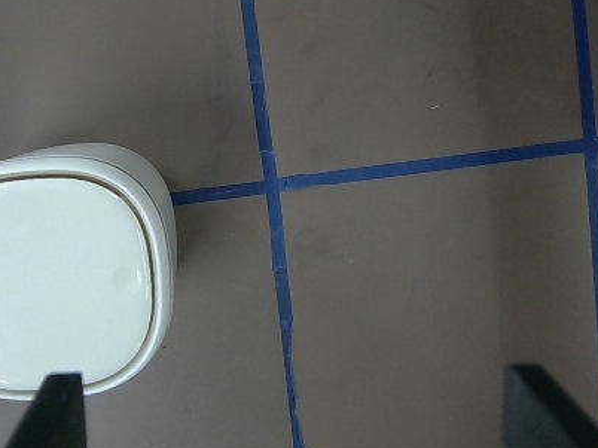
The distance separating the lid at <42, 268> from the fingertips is 9.3 in.
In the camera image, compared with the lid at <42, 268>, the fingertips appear lower.
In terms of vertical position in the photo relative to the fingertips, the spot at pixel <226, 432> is further down.
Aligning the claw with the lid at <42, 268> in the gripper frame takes 4.6 in left and 1.3 in down.
